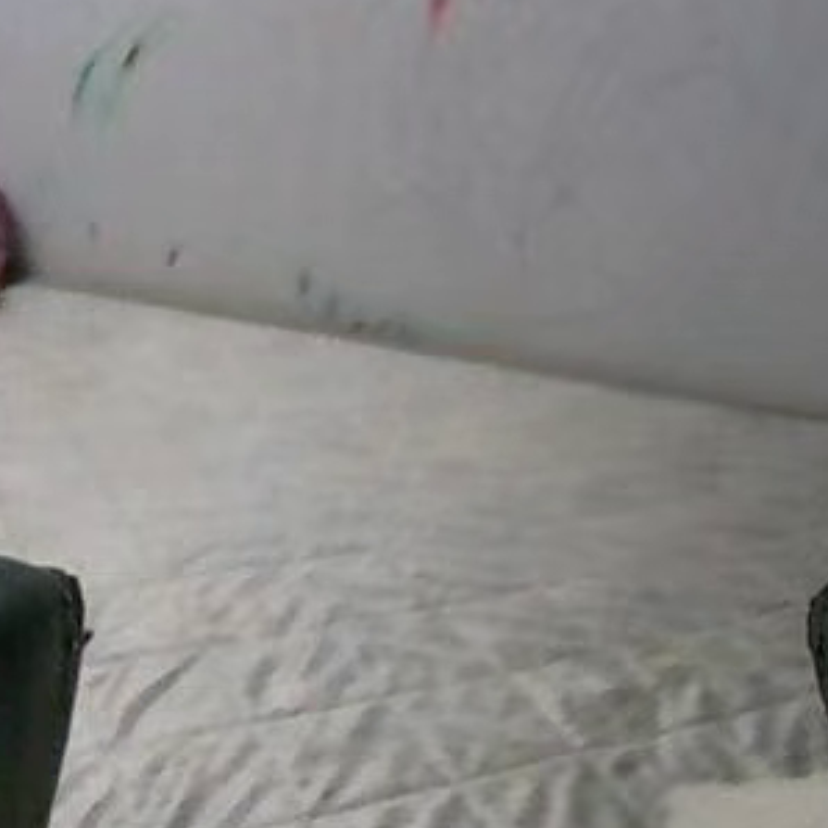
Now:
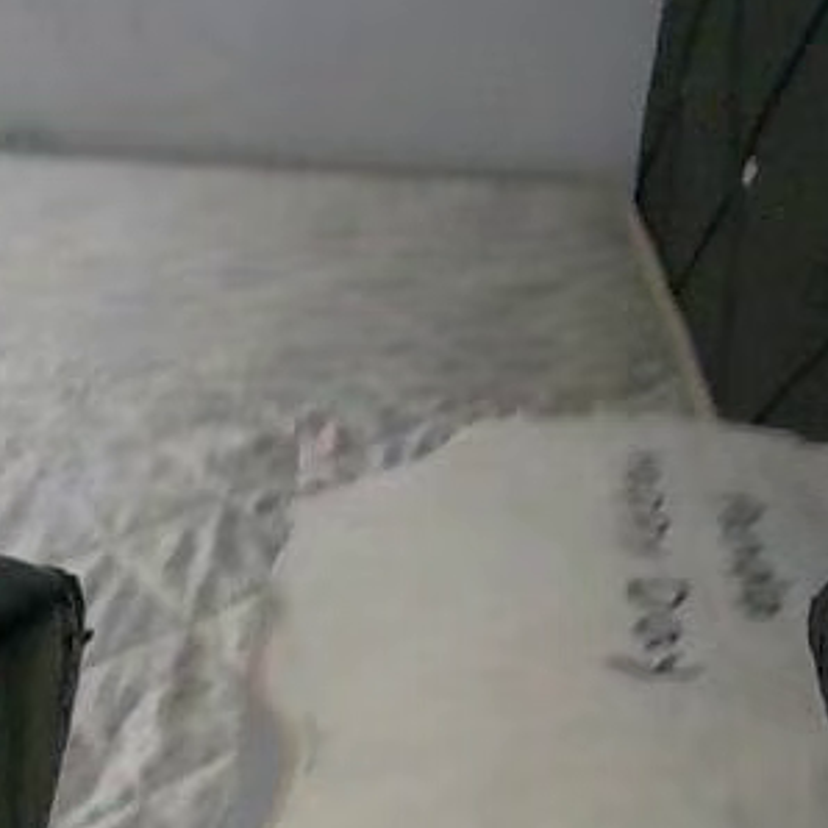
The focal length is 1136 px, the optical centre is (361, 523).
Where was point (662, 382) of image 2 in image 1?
out of view
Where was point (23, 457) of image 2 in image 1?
[376, 667]
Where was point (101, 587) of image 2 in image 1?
out of view
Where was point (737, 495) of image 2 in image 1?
out of view
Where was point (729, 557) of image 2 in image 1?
out of view
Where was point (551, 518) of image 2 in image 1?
out of view
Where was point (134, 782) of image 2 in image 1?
out of view
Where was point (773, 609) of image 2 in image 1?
out of view
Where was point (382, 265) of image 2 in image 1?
[749, 510]
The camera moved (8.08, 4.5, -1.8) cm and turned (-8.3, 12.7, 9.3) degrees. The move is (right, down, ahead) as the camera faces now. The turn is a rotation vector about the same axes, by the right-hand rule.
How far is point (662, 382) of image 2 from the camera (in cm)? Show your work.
Match in image 1: out of view, so can't triangulate
Depth by eye ≈ 91.8 cm
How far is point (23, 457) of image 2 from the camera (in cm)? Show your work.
Match in image 1: (376, 667)
Lens distortion: small
Corrected for the turn = (376, 667) rotated by (8.3, -12.7, -9.3) degrees = (132, 519)
Parallax in x = 132 - 23 = 109 px
Pixels from centre = 132 - 361 = -229 px
Depth = (focal length · move right - pixels from centre · move ahead) / parallax = (1136 · 8.08 - (-229) · (-1.8)) / 109 = (9178.88 - 412.2) / 109 = 8766.68 / 109 = 80.4 cm
